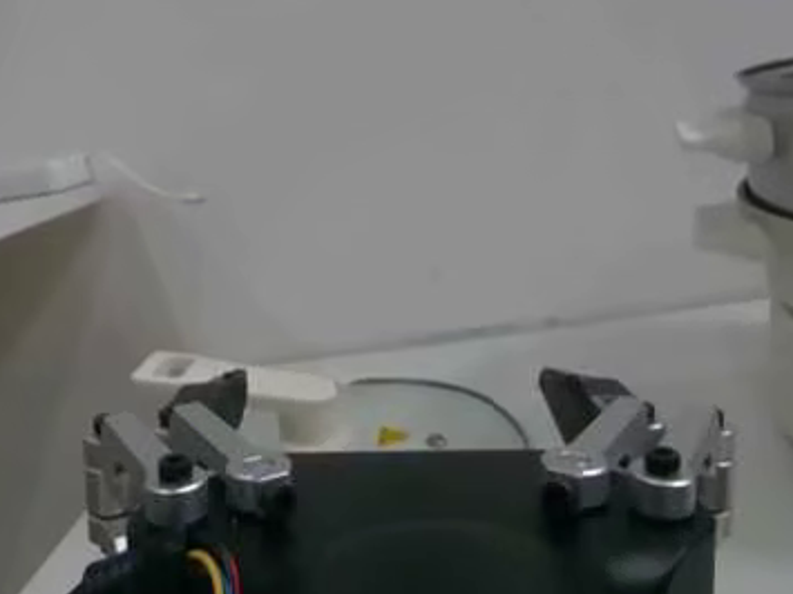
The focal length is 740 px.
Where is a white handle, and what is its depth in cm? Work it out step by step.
Pixel: (736, 132)
Opposite edges: (683, 120), (773, 145)
Size in the image = sqrt((773 - 683)^2 + (145 - 120)^2) = 93 px
Actual size ≈ 5.1 cm
Distance = focal length * actual size / size in the image = 740 * 5.1 / 93 = 40.6 cm
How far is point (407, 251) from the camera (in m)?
0.717
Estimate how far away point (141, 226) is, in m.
0.737
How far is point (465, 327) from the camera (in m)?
0.724
